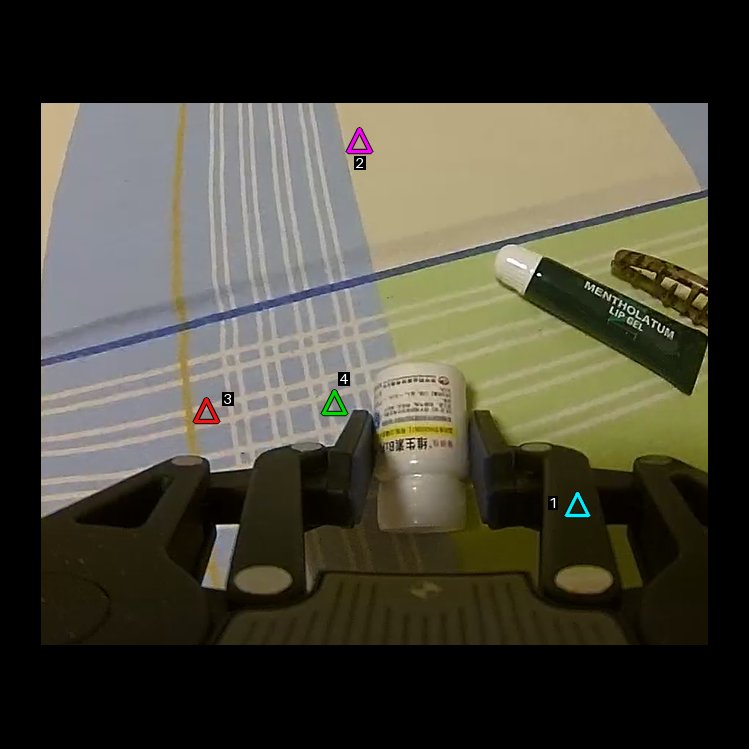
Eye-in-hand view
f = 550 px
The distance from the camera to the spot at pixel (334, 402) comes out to 19cm.
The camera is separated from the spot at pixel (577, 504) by 8cm.
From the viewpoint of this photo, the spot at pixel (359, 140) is 23cm away.
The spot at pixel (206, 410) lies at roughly 19cm from the camera.
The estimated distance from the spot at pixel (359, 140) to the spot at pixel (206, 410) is 13cm.
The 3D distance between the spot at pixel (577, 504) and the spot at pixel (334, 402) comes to 12cm.
